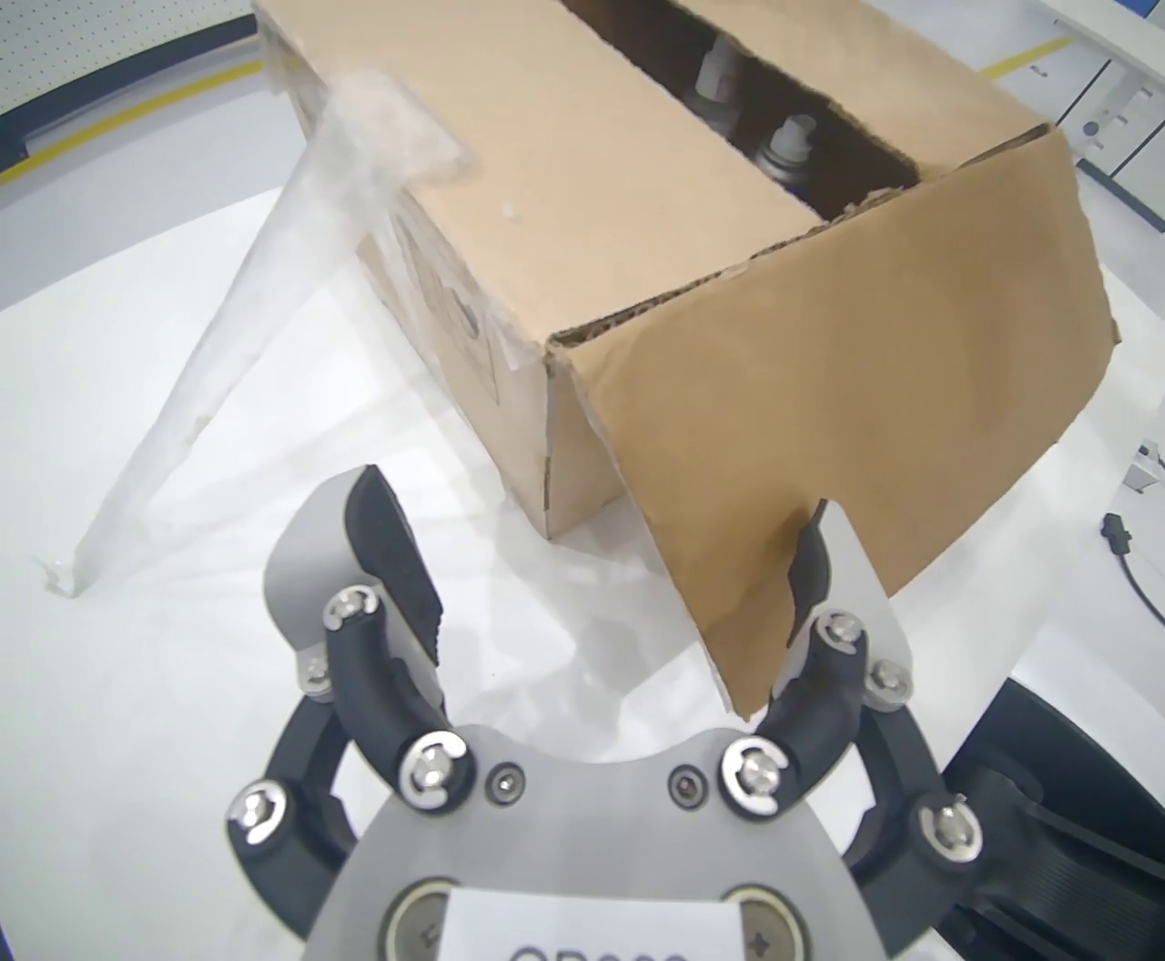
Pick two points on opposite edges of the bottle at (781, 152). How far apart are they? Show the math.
Actual span ≈ 2.7 cm
Opposite edges: (760, 149), (808, 156)
Apparent span = √((808 − 760)² + (156 − 149)²) = 49 px
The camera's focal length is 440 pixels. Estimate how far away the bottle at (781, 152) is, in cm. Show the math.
Distance from the camera = focal length × actual span / apparent span = 440 × 2.7 / 49 = 24.2 cm
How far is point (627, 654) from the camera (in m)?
0.225
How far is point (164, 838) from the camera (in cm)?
17.4
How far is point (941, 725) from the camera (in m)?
0.225
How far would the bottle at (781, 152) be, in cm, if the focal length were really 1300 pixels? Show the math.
Distance from the camera = focal length × actual span / apparent span = 1300 × 2.7 / 49 = 71.6 cm
